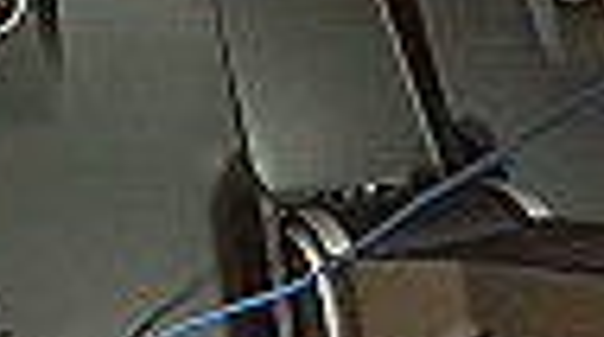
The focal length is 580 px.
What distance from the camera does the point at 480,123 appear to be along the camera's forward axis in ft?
1.745

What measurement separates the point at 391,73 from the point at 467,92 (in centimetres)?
7.0

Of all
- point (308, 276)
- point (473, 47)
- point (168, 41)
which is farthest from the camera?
point (473, 47)

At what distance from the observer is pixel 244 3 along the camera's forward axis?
0.501 m

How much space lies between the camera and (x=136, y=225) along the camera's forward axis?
404 mm

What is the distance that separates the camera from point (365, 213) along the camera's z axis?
382 millimetres

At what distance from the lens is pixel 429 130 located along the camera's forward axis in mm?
541

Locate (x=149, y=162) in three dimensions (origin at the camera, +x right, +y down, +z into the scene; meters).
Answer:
(-0.112, -0.005, 0.415)

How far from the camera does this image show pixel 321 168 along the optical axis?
49.1cm

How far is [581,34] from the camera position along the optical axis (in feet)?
1.962

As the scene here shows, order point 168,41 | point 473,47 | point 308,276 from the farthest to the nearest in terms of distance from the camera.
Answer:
point 473,47
point 168,41
point 308,276

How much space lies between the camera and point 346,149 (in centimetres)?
50.9

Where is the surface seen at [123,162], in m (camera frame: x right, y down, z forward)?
(-0.130, -0.005, 0.409)

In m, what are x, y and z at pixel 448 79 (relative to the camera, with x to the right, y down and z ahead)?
(0.130, -0.081, 0.530)

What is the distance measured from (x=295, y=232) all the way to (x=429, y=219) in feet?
0.277

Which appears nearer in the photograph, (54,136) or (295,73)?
(54,136)

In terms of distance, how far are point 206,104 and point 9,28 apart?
0.504 ft

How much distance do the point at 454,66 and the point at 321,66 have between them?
122 millimetres

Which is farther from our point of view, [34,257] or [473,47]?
[473,47]

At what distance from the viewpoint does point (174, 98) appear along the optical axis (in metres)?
0.430

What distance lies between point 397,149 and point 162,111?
22.4 cm

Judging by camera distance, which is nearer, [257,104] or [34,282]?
[34,282]

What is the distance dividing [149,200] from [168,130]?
54 millimetres
